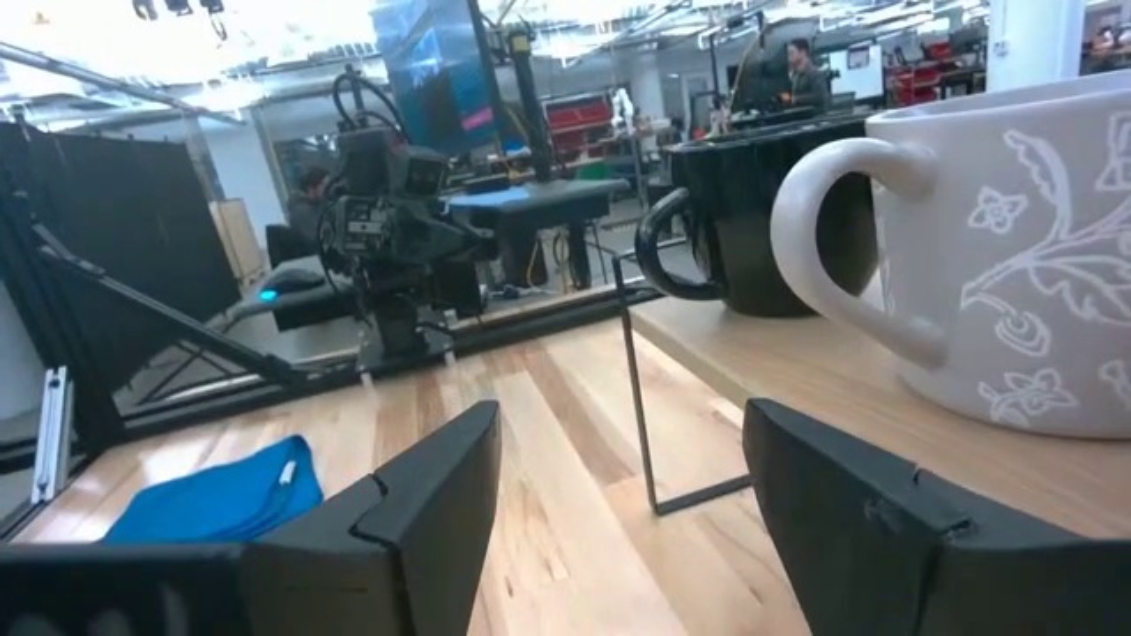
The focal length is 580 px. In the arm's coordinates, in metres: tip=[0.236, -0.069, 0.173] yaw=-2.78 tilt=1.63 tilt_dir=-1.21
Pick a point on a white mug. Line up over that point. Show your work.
White mug: pixel (1008, 265)
Going straight down, the gripper lands: below the picture
Error right in the picture ~ 0.106 m
Error up in the picture ~ 0.048 m
Picture right, in the arm's axes = (cos(yaw), sin(yaw)) = (cos(-2.78), sin(-2.78)) = (-0.935, -0.354)
Picture up, in the arm's axes = (-sin(yaw), cos(yaw)) = (0.354, -0.935)
Move = error right * picture right + error up * picture up = 0.106 * (-0.935, -0.354) + 0.048 * (0.354, -0.935) = (-0.082, -0.082) m
Target = tip + move = (0.236, -0.069) + (-0.082, -0.082) = (0.154, -0.151) m
Distance to move = sqrt((-0.082)**2 + (-0.082)**2) = 0.116 m
Lined up before moving (within 0.02 m)? 0.116 >= 0.02, so no
